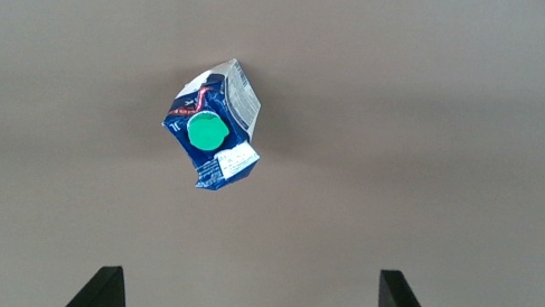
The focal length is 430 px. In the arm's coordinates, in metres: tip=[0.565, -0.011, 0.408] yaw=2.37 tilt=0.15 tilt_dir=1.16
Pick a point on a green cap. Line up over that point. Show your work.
Green cap: at (208, 131)
Spot straight below the gripper: (255, 89)
Gap right in the image ~ -0.040 m
Gap up in the image ~ -0.001 m
Image right, in the arm's axes = (cos(yaw), sin(yaw)) = (cos(2.37), sin(2.37)) = (-0.717, 0.697)
Image up, in the arm's axes = (-sin(yaw), cos(yaw)) = (-0.697, -0.717)
Move = gap right * image right + gap up * image up = -0.040 * (-0.717, 0.697) + (-0.001) * (-0.697, -0.717) = (0.029, -0.027) m
Goal = tip + move = (0.565, -0.011) + (0.029, -0.027) = (0.594, -0.038) m
Length of the move = sqrt(0.029**2 + (-0.027)**2) = 0.040 m
Lined up before moving (within 0.02 m)? 0.040 >= 0.02, so no
